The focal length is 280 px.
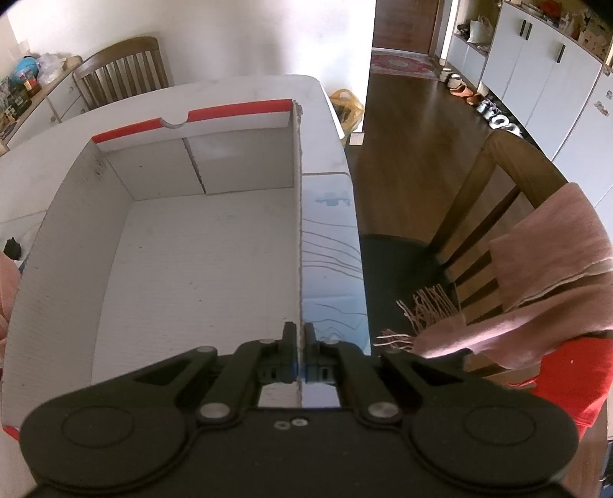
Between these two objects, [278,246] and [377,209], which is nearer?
[278,246]

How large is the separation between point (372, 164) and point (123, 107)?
117.1cm

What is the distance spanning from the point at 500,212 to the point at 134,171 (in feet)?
1.893

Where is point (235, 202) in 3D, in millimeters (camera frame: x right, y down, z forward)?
(-68, -63, 287)

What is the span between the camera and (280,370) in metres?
0.101

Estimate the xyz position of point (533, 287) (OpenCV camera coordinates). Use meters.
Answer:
(0.336, 0.035, 0.315)

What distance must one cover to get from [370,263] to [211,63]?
1.048 meters

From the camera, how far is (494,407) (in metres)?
0.048

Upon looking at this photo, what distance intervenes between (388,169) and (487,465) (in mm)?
1446

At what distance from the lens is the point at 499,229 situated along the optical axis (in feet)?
3.666

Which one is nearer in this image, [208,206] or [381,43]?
[208,206]

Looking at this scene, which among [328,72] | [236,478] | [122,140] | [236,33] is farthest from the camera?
[328,72]

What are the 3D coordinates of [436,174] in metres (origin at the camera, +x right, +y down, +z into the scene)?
(0.693, -0.456, 1.316)

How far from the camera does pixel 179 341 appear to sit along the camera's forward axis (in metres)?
0.222

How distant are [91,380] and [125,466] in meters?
0.250

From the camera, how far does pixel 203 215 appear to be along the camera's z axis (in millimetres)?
282

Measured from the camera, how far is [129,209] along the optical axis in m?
0.288

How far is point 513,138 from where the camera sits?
0.338 metres

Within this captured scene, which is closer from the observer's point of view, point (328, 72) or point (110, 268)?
point (110, 268)

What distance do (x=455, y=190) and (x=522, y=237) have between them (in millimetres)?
1072

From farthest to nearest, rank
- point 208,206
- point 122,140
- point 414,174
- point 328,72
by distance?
point 414,174 > point 328,72 > point 208,206 > point 122,140

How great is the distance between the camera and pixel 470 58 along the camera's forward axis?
5.365ft

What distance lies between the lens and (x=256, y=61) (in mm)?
972
